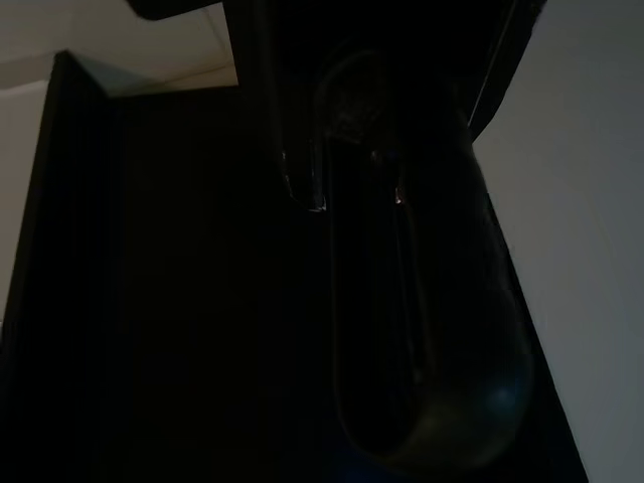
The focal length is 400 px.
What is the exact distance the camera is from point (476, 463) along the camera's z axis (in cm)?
5.2

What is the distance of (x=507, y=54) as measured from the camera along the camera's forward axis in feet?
0.212

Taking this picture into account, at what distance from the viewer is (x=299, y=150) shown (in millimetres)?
70

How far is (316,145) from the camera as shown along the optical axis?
0.067m

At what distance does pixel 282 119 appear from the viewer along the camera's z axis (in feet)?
0.215

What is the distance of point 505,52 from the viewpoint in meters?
0.064

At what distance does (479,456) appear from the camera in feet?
0.165

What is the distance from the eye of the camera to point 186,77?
801 mm

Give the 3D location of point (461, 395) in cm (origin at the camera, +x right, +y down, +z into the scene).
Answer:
(1.6, 1.7, 4.6)

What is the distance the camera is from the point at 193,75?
0.797 meters

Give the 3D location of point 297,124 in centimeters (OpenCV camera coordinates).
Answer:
(-0.5, -2.1, 6.6)

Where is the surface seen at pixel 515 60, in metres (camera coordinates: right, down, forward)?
(0.033, -0.032, 0.069)

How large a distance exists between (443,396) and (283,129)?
0.048m

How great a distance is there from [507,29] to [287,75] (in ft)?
0.114
